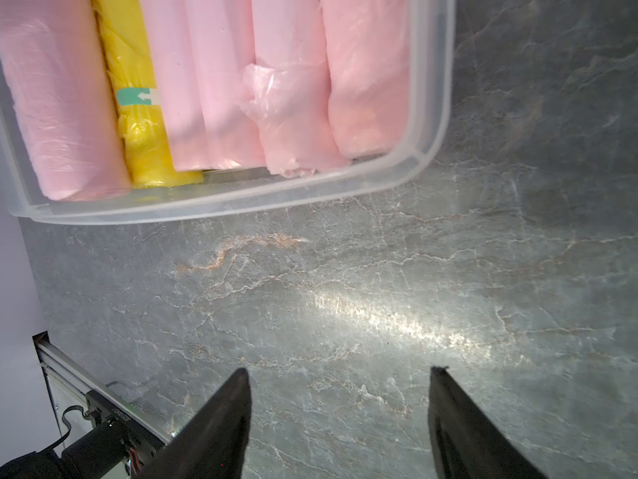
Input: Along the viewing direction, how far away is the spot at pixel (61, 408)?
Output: 59.9 cm.
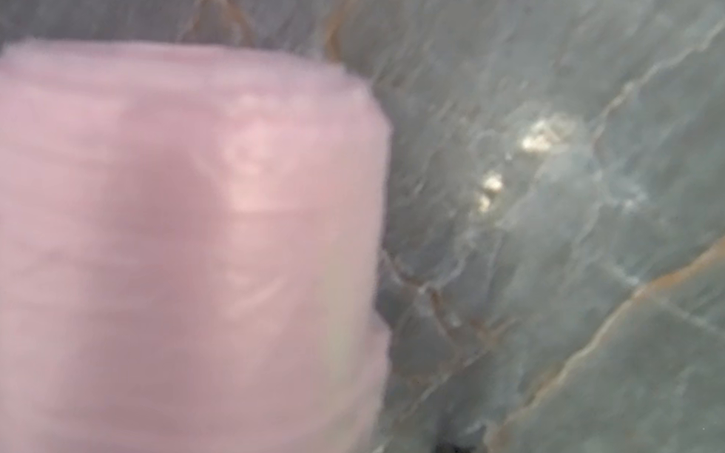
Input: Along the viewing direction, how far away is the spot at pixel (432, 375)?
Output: 9.7 cm.
